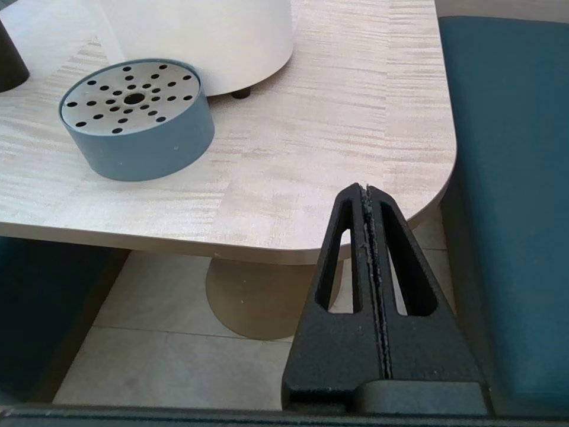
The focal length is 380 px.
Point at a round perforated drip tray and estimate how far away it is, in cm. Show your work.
Location: (138, 93)
Edges: (61, 111), (199, 85)
Size in the image = sqrt((199 - 61)^2 + (111 - 85)^2) = 140 px
True size: about 11.3 cm
Depth = focal length * true size / size in the image = 380 * 11.3 / 140 = 30.7 cm
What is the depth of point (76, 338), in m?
0.883
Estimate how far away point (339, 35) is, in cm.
49.3
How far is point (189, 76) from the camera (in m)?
0.350
